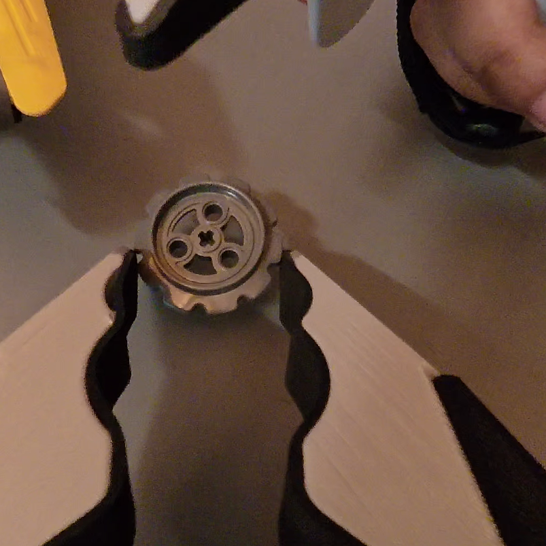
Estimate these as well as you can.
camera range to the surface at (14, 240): 15.9 cm
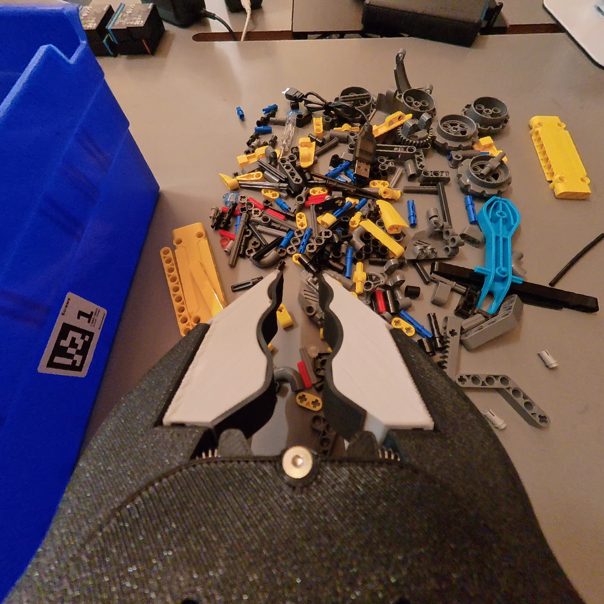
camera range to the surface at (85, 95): 13.1 cm
